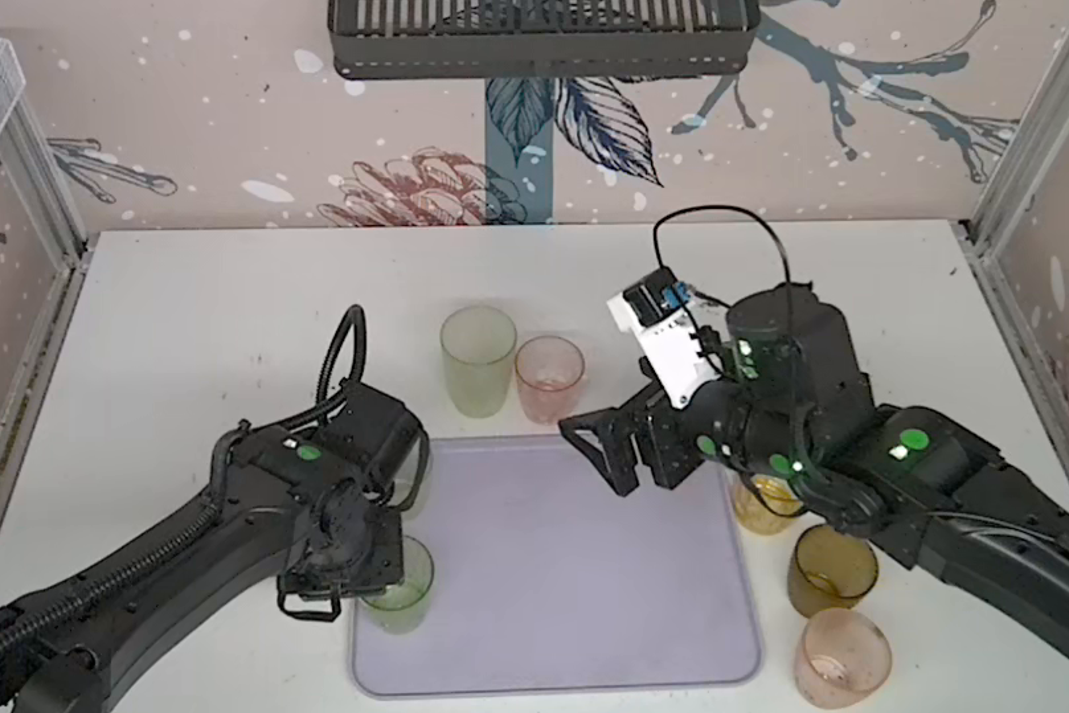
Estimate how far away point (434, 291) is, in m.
1.22
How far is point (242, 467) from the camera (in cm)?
60.9
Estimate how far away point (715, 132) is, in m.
1.16
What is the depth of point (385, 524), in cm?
78.8
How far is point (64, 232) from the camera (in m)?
1.23
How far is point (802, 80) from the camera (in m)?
1.10
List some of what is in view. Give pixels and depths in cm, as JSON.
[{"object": "tall pale green dimpled glass", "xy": [476, 343], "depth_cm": 98.6}, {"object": "black hanging wire basket", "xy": [401, 8], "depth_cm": 95.2}]
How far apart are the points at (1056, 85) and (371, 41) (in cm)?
76.8
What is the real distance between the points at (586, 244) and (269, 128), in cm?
42.3
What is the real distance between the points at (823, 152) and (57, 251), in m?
0.98
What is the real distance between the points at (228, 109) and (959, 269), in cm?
91.1
